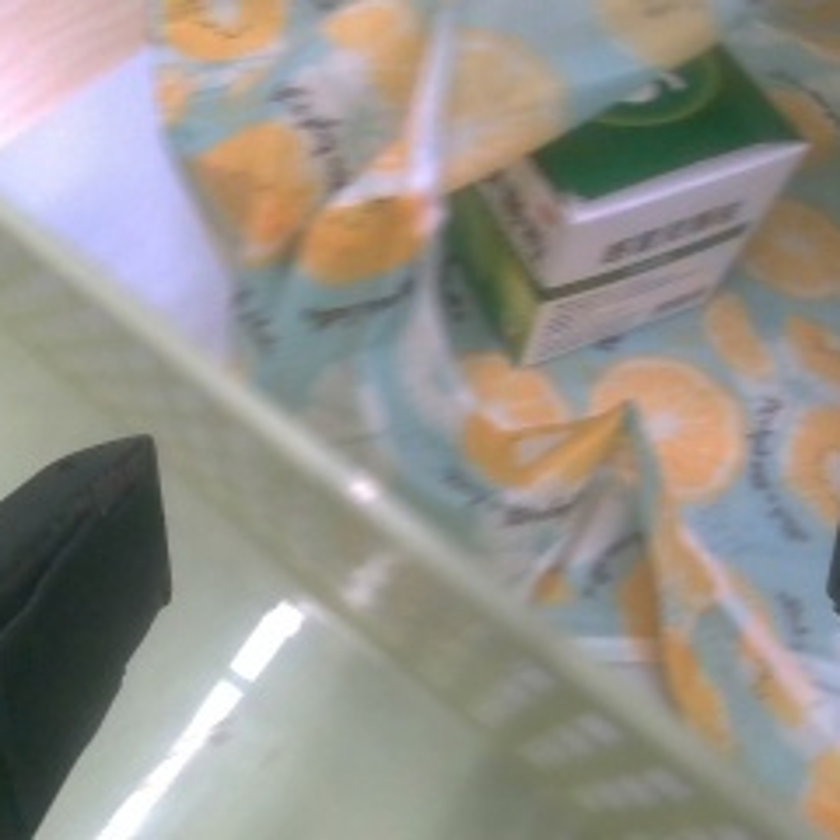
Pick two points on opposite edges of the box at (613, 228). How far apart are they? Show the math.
Physical size ≈ 9.9 cm
Edges: (484, 306), (784, 127)
Size in the image = sqrt((784 - 484)^2 + (306 - 127)^2) = 349 px
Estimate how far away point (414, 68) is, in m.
0.196
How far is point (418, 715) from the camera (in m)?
0.198
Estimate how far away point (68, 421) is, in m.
0.225
